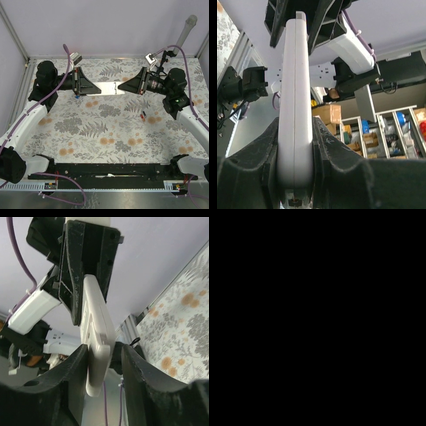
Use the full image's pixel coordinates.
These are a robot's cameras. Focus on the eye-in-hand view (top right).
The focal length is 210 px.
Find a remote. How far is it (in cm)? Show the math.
Pixel: (294, 87)
Edges: (280, 99), (310, 99)
Apparent size = 310 - 280 = 30 px
True size ≈ 1.6 cm
Depth = focal length · true size / apparent size = 210 · 1.6 / 30 = 11.2 cm
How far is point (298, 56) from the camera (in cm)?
13.2
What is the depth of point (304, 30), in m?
0.15
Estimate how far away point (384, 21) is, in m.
0.78
